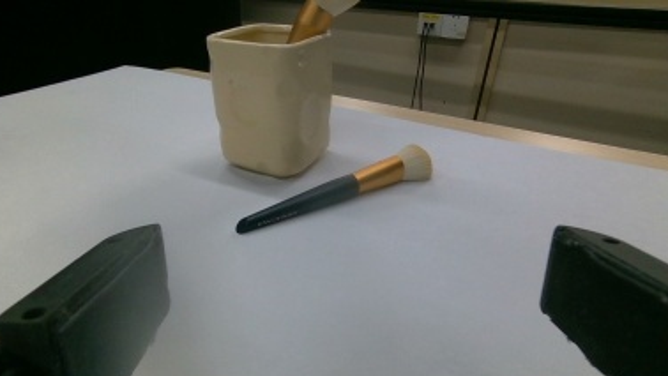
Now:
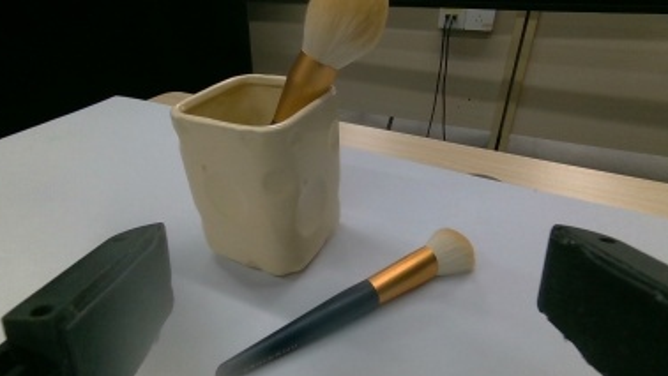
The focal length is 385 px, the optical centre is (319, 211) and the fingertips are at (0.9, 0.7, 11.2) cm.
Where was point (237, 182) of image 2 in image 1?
[257, 91]
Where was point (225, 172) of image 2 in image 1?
[247, 83]
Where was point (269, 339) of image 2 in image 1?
[278, 206]
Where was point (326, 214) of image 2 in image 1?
[319, 132]
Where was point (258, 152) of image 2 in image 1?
[275, 64]
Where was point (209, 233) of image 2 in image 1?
[225, 143]
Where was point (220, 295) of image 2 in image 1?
[234, 189]
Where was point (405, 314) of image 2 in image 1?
[380, 201]
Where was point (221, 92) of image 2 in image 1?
[242, 33]
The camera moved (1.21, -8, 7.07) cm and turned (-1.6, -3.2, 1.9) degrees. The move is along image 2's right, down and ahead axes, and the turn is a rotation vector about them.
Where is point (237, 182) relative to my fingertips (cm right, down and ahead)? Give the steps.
Same point in image 1: (257, 91)
Lens distortion: small
Without the rotation = (257, 91) rotated by (1.6, 3.2, -1.9) degrees = (274, 82)
Disparity in y = 82 - 182 = -100 px
Pixels from centre = 82 - 211 = -129 px
Depth = (focal length × move down - pixels from centre × move ahead) / disparity = (385 × (-8) - (-129) × 7.07) / (-100) = (-3080 - (-912.03)) / (-100) = -2167.97 / (-100) = 21.7 cm
Right of the camera = (x - centre x) × depth / focal length = (237 - 319) × 21.7 / 385 = -4.6 cm
Down from the camera = (y - centre y) × depth / focal length = (182 - 211) × 21.7 / 385 = -1.6 cm
From the fingertips = (right, down, depth) - fingertips = (-4.6, -1.6, 21.7) - (0.9, 0.7, 11.2) = (-5.5, -2.3, 10.5) cm
Would closing now pinch that exact spot? no
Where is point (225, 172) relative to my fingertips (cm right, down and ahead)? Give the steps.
Same point in image 1: (247, 83)
Lens distortion: small
Without the rotation = (247, 83) rotated by (1.6, 3.2, -1.9) degrees = (264, 74)
Disparity in y = 74 - 172 = -98 px
Pixels from centre = 74 - 211 = -137 px
Depth = (focal length × move down - pixels from centre × move ahead) / disparity = (385 × (-8) - (-137) × 7.07) / (-98) = (-3080 - (-968.59)) / (-98) = -2111.41 / (-98) = 21.5 cm
Right of the camera = (x - centre x) × depth / focal length = (225 - 319) × 21.5 / 385 = -5.2 cm
Down from the camera = (y - centre y) × depth / focal length = (172 - 211) × 21.5 / 385 = -2.2 cm
From the fingertips = (right, down, depth) - fingertips = (-5.2, -2.2, 21.5) - (0.9, 0.7, 11.2) = (-6.1, -2.9, 10.3) cm
Would closing now pinch that exact spot? no
